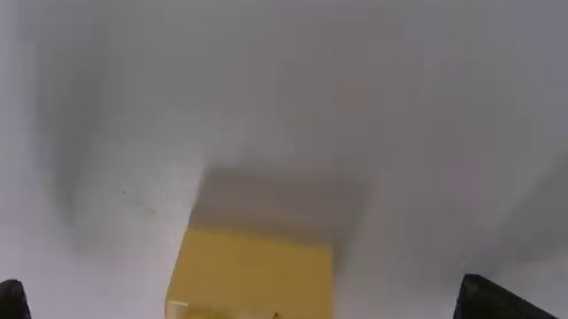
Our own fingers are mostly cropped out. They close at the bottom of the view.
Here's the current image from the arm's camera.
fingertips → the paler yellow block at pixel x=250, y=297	1.2 centimetres
